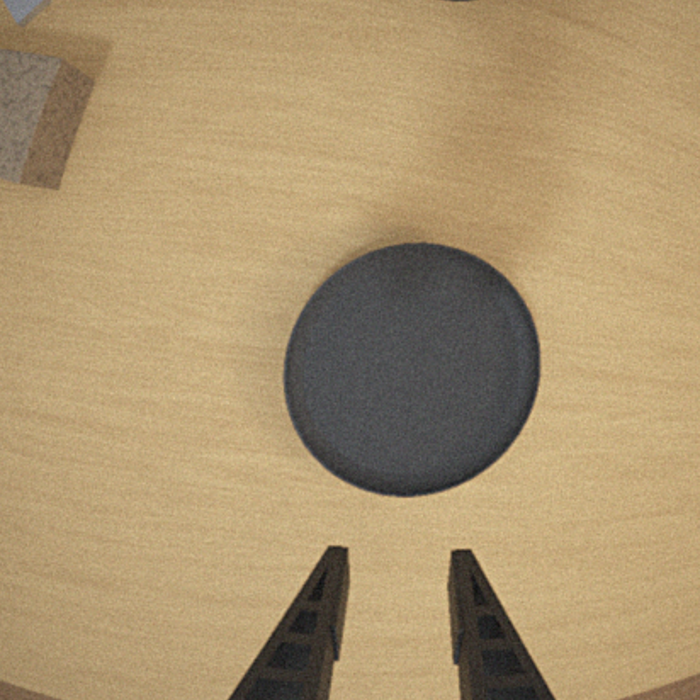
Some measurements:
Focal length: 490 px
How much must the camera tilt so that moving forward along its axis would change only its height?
13 deg.
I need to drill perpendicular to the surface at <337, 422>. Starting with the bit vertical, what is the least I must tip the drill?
0 deg.
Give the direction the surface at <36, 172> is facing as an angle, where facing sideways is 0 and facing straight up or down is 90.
0 deg.
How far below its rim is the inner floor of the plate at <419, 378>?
1.0 centimetres.
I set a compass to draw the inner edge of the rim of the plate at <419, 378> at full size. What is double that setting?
13.8 centimetres.
